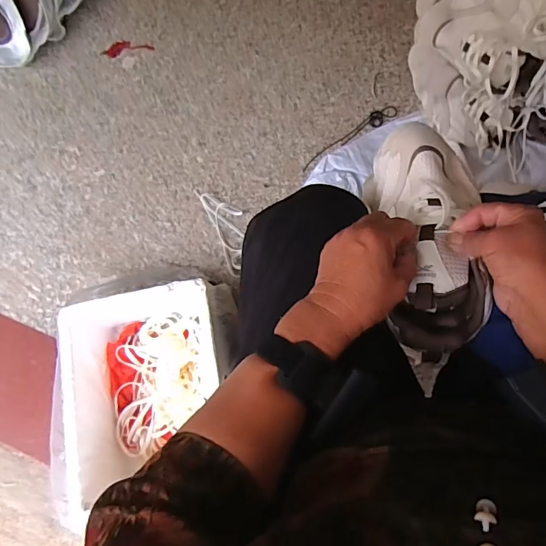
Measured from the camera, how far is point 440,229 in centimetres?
39.0

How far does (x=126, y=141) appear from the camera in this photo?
1019mm

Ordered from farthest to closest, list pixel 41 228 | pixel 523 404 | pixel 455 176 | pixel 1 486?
pixel 41 228 → pixel 1 486 → pixel 455 176 → pixel 523 404

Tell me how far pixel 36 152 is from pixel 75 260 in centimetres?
27.5

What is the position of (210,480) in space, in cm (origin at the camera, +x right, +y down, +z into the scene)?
(-3.9, 13.5, 28.9)

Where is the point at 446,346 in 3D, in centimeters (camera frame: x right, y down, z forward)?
(16.5, 7.0, 39.5)

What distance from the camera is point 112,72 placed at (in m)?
1.059

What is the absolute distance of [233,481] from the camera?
296 mm

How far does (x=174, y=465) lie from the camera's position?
0.956ft

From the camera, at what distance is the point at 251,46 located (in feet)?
3.379

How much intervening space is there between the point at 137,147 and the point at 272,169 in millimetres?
306

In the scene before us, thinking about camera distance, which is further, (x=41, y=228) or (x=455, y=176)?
(x=41, y=228)

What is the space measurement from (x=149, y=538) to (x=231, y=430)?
0.249ft

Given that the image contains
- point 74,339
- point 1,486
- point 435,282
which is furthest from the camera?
point 1,486

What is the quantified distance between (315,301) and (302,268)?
6.7 centimetres

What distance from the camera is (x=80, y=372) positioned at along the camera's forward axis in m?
0.770

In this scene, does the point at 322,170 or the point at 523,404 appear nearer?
the point at 523,404

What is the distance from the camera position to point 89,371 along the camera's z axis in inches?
31.10

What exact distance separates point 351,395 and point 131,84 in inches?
37.61

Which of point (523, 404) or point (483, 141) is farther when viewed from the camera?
point (483, 141)

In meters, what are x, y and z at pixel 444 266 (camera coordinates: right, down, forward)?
(0.157, -0.005, 0.382)

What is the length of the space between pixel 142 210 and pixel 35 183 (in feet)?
0.840

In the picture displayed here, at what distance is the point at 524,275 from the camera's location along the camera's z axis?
12.35 inches
